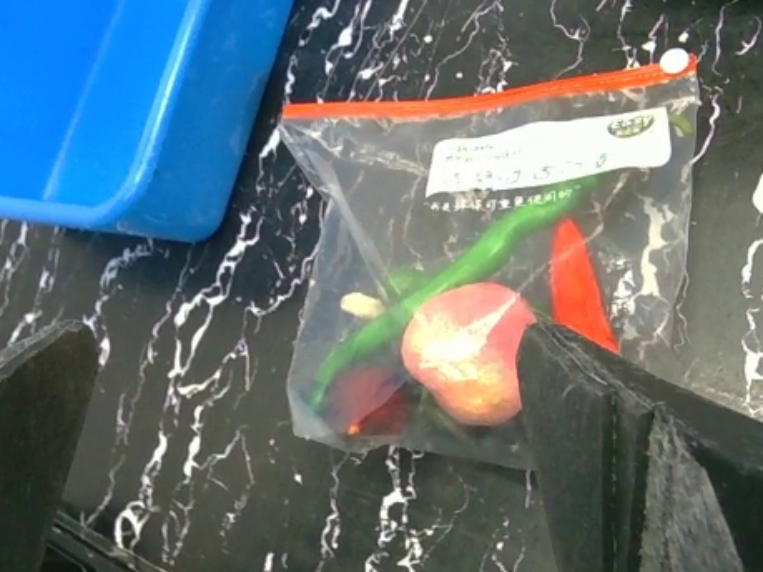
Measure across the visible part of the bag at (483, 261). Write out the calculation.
Physical size ≈ 24.5 cm
Endpoints: (314, 267), (685, 255)
Size in pixels = √((685 − 314)² + (267 − 255)²) = 371 px
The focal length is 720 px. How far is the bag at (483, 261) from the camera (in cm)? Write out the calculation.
Distance from the camera = focal length × physical size / size in pixels = 720 × 24.5 / 371 = 47.5 cm
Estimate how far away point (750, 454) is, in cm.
7.7
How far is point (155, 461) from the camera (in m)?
0.557
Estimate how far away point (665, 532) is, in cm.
8.5
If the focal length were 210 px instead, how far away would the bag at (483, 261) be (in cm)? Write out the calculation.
Distance from the camera = focal length × physical size / size in pixels = 210 × 24.5 / 371 = 13.9 cm
